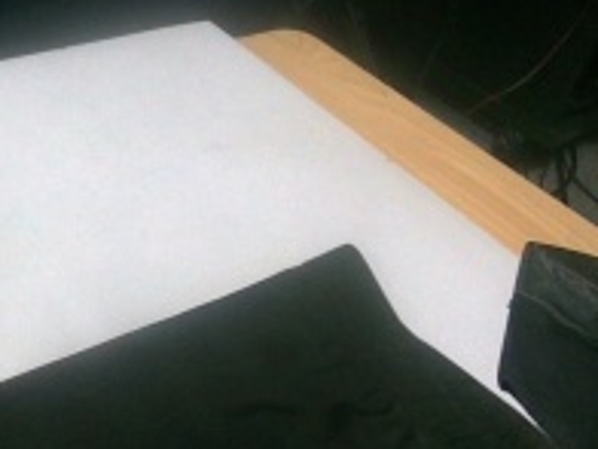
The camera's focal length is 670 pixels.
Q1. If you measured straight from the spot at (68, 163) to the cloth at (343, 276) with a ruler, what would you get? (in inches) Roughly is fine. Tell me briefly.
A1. About 6 inches apart.

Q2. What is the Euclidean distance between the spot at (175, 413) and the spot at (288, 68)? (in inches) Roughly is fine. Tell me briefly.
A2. That's roughly 13 inches.

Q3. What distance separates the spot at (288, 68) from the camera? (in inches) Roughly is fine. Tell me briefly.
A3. I'd estimate 21 inches.

